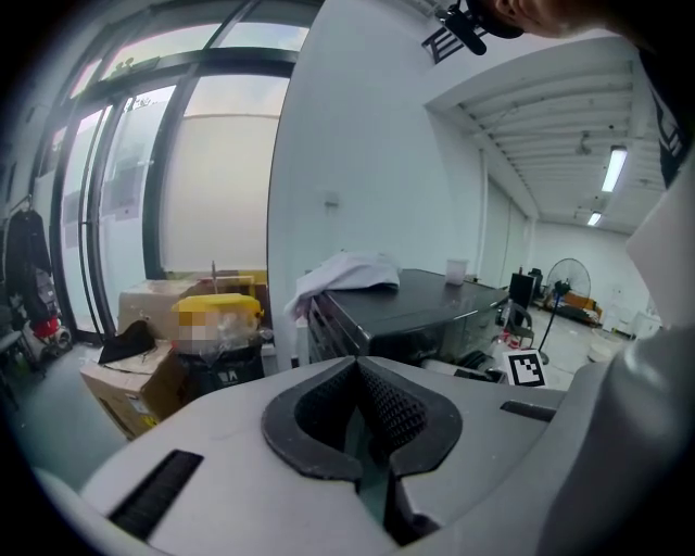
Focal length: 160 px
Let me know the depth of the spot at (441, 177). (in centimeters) approx. 128.8 cm
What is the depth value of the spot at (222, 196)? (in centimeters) approx. 94.2 cm
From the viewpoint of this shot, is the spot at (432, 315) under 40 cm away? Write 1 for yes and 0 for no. 1
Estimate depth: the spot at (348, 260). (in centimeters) approx. 42.8 cm
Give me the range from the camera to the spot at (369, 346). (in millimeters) approx. 200 mm
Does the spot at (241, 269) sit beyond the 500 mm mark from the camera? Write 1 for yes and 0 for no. 1
